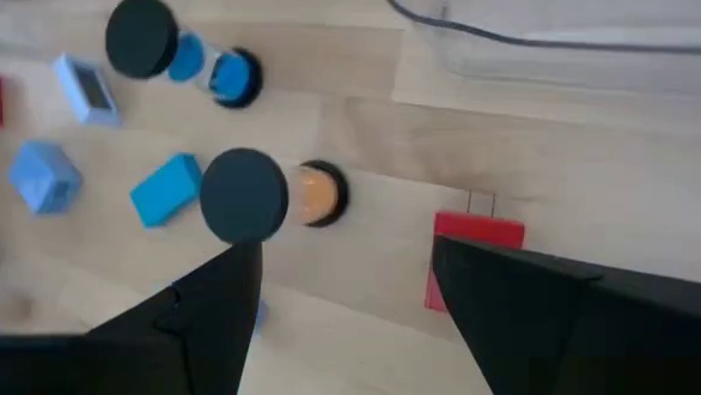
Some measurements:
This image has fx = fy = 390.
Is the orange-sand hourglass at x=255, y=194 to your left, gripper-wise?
yes
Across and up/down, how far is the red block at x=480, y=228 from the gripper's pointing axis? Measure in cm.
Move 7.6 cm to the right and 3.7 cm down.
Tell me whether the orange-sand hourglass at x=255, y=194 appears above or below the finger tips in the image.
In the image, the orange-sand hourglass at x=255, y=194 is above the finger tips.
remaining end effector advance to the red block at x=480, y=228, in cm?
9.0 cm in the pointing direction.
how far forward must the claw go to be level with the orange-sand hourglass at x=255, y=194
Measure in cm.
6.9 cm ahead.
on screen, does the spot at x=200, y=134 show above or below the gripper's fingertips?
In the 2D image, the spot at x=200, y=134 is above the gripper's fingertips.
